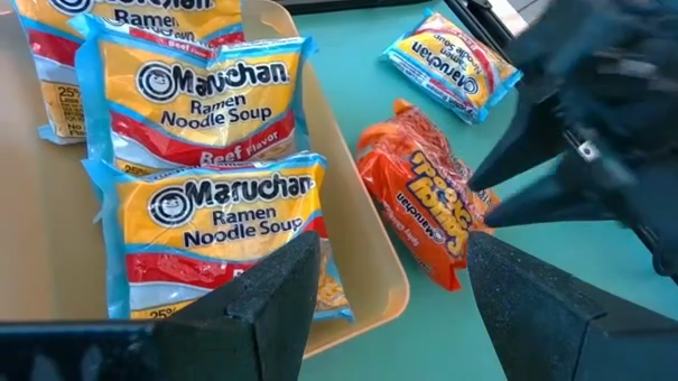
* **the tan tray at x=53, y=251 offset above or below gripper aim (wrist camera) (inches):** 2.1 down
* **the tan tray at x=53, y=251 L-R distance from jaws (inches):** 7.4 to the left
* **the tan tray at x=53, y=251 offset from the jaw tips along pointing direction (inches):** 3.3
